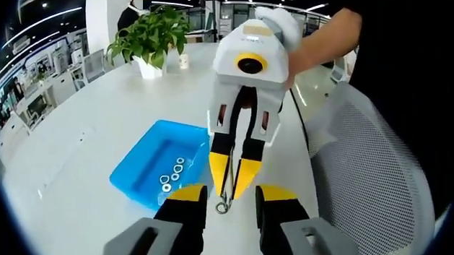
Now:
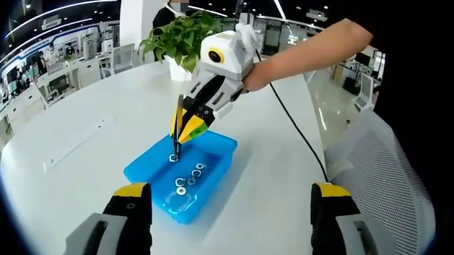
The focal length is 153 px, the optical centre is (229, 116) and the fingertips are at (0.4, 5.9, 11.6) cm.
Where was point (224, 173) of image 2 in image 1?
[203, 163]
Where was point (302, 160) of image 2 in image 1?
[284, 137]
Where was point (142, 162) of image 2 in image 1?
[125, 166]
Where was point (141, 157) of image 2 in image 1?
[123, 161]
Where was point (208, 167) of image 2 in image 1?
[188, 160]
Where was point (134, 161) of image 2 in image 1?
[117, 167]
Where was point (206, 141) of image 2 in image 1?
[181, 134]
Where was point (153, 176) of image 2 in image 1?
[138, 178]
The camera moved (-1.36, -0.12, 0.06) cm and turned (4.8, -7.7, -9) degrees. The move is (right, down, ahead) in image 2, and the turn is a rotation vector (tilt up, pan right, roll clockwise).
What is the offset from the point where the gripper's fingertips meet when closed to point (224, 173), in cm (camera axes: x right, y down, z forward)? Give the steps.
Same point in image 1: (203, 163)
Lens distortion: small
Without the rotation = (203, 163) rotated by (-4.8, 7.7, 9) degrees = (215, 173)
Parallax in x = 215 - 224 = -9 px, too small to triangulate
Estimated depth: about 25.8 cm
Right of the camera: about -0.9 cm
Down from the camera: about 10.0 cm
Offset = (right, down, depth) - fingertips = (-0.9, 10.0, 25.8) - (0.4, 5.9, 11.6) = (-1.3, 4.1, 14.2) cm
Between the fingers? no
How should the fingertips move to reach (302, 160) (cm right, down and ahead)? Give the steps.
Same point in image 1: (284, 137)
Lens distortion: too large to triangulate
Estimated depth: about 30.6 cm
Right of the camera: about 16.2 cm
Down from the camera: about 9.7 cm
Offset = (right, down, depth) - fingertips = (16.2, 9.7, 30.6) - (0.4, 5.9, 11.6) = (15.8, 3.8, 19.0) cm
Between the fingers? no
